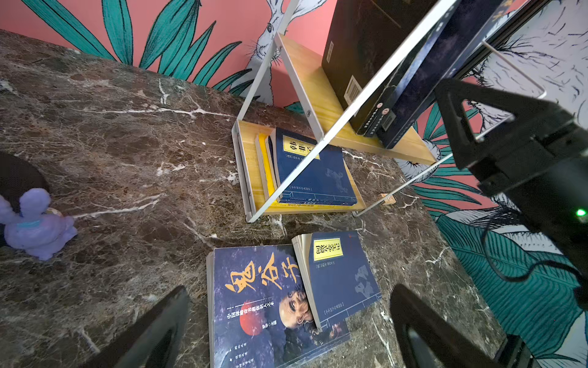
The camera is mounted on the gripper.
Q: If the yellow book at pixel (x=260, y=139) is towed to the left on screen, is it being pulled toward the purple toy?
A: yes
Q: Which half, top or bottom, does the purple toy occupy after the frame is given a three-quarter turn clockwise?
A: bottom
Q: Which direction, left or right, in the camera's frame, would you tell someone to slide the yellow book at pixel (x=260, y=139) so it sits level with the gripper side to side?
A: right
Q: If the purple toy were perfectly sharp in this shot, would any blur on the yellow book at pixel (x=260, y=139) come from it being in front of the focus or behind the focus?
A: behind the focus
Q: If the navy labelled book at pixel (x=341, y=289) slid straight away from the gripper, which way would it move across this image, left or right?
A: right
